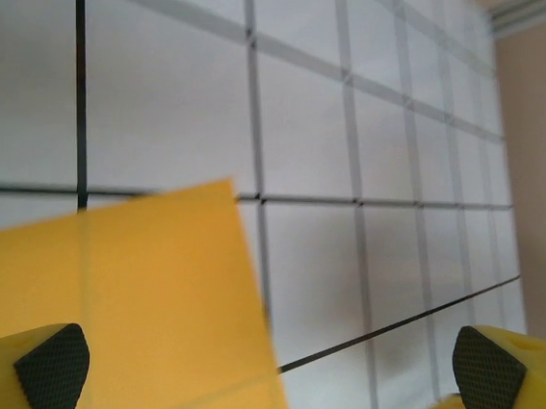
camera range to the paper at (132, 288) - 167 mm
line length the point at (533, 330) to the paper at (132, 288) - 644 mm
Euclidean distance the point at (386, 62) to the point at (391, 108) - 44 mm
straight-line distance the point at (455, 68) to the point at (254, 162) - 371 mm
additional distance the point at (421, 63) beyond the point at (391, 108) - 55 mm
